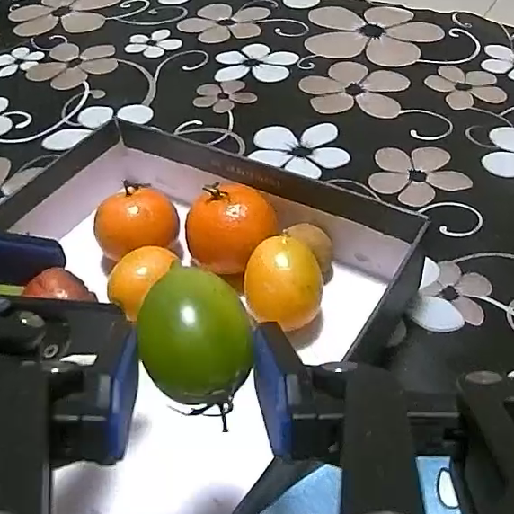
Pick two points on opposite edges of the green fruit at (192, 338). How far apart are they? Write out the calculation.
True size ≈ 2.8 cm
Edges: (157, 388), (230, 288)
Size in pixels = √((230 - 157)² + (388 - 288)²) = 124 px
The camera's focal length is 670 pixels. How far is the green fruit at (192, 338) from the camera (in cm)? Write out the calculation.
Depth = focal length × true size / size in pixels = 670 × 2.8 / 124 = 15.1 cm
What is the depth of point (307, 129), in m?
0.40
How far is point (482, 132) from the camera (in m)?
0.37
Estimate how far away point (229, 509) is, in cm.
21.5
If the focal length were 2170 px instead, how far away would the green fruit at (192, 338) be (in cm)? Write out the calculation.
Depth = focal length × true size / size in pixels = 2170 × 2.8 / 124 = 49.0 cm
